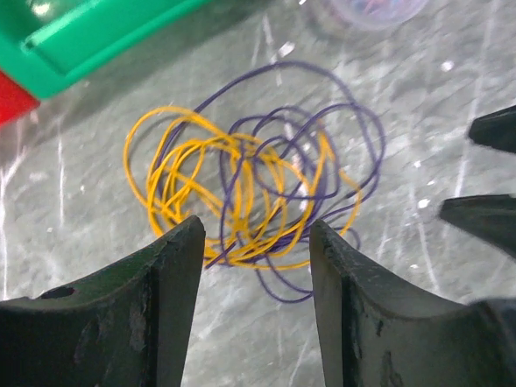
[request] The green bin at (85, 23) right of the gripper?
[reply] no
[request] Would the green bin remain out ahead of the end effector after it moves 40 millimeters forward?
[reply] yes
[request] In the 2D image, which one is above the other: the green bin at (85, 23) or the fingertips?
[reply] the green bin at (85, 23)
